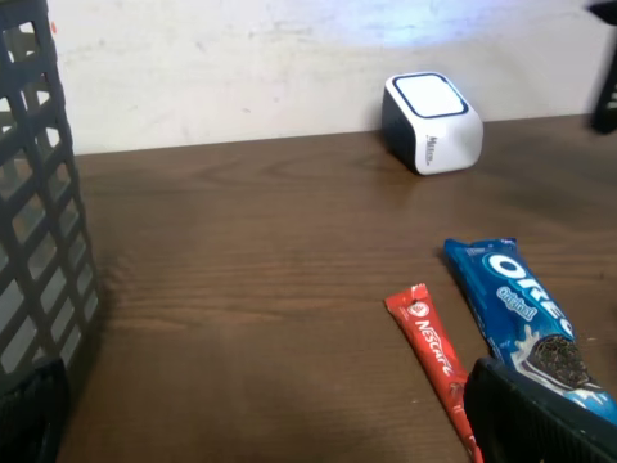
Ignoring sideways offset, the blue Oreo packet @ (525, 326) is ahead of the fingertips along the approach axis by 149 millimeters.
The left/right gap between the gripper fingers and the blue Oreo packet @ (525, 326) measures 174 millimeters to the right.
